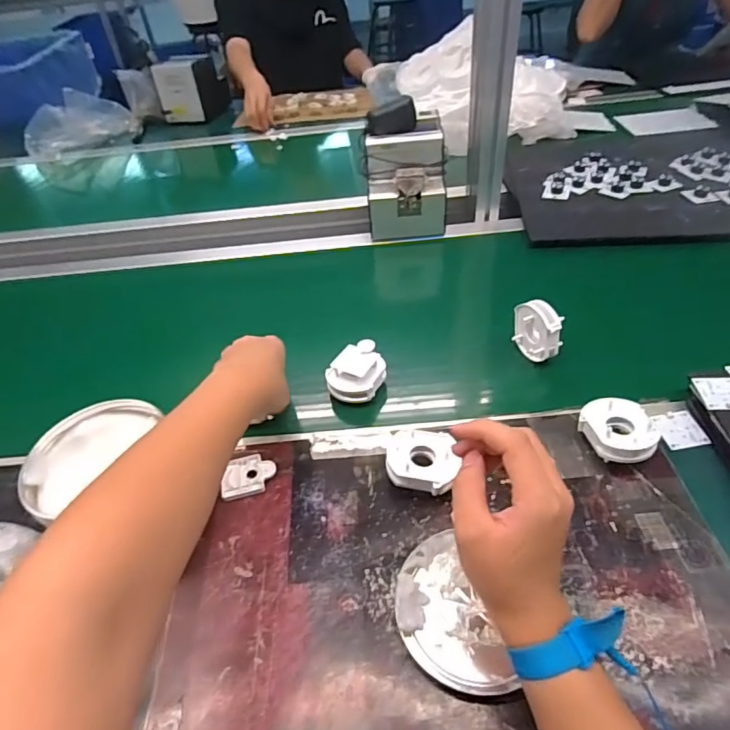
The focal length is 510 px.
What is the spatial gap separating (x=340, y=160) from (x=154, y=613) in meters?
1.477

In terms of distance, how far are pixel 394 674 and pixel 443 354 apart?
2.525 feet

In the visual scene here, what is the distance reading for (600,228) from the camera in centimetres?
82.9

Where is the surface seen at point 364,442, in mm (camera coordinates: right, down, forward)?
(-1, 85, 554)

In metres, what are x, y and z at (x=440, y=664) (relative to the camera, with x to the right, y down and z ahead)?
(0.058, 0.231, 0.391)

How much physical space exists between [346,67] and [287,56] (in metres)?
0.203

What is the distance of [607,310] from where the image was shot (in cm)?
96.0

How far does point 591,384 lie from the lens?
0.995 m

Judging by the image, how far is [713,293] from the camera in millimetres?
910

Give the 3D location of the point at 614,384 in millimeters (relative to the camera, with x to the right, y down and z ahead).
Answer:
(482, 39, 991)

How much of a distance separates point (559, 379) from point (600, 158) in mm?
420

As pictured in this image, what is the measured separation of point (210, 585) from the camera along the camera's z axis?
1.469 feet

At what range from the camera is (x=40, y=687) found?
0.200 m

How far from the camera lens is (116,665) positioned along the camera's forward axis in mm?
229

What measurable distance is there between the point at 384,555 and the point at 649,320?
0.758 meters

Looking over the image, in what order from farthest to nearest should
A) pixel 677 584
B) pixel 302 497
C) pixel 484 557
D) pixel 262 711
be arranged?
pixel 302 497, pixel 677 584, pixel 262 711, pixel 484 557

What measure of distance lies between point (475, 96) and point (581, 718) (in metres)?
0.811

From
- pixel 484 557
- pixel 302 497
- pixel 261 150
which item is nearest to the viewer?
pixel 484 557

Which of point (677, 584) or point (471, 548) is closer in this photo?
point (471, 548)

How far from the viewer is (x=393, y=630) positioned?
1.349 feet

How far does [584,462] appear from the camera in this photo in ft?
1.663

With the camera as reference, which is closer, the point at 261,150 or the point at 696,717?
the point at 696,717

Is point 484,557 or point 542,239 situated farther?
point 542,239
